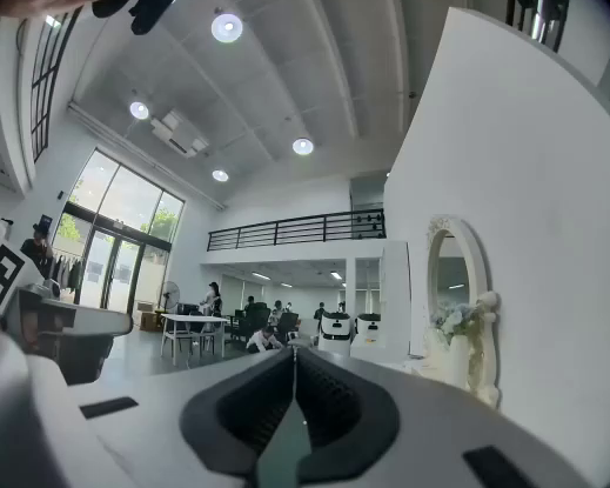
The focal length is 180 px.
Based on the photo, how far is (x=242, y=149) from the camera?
5.111m

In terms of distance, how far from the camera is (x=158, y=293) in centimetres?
440.0

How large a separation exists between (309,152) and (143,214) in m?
5.289

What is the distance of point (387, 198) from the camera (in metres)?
3.400

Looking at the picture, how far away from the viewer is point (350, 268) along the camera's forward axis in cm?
406.1

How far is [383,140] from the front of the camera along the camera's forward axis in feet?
15.878

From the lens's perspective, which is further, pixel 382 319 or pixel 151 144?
pixel 151 144

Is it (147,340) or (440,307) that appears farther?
(147,340)

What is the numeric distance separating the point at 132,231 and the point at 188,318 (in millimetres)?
3701

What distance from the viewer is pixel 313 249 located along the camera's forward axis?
4602mm

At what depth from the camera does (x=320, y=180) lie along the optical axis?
211.18 inches

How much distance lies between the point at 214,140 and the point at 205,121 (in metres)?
0.675

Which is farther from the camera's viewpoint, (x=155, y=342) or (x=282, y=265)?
(x=282, y=265)

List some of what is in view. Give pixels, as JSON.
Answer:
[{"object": "oval mirror", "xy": [450, 279]}]

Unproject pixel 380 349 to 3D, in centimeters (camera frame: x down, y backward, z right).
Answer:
(106.1, -155.6, 78.2)

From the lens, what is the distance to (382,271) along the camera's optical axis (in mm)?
2411

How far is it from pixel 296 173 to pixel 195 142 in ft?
10.475

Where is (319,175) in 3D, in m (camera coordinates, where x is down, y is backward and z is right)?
(-2.095, -5.311, 0.441)
